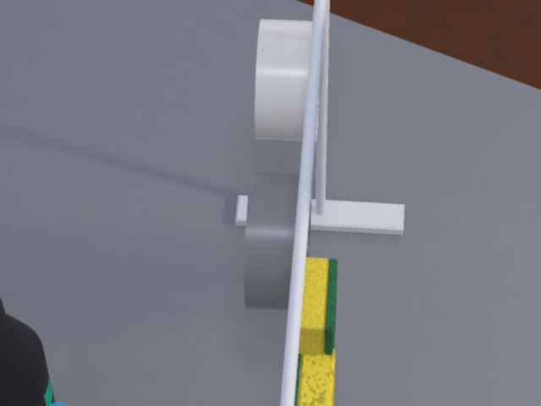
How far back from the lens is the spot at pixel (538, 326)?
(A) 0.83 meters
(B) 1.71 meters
B
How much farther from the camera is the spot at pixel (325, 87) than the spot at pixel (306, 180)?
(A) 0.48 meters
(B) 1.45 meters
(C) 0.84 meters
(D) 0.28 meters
D
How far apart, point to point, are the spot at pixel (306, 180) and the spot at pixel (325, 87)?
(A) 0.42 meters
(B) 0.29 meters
B
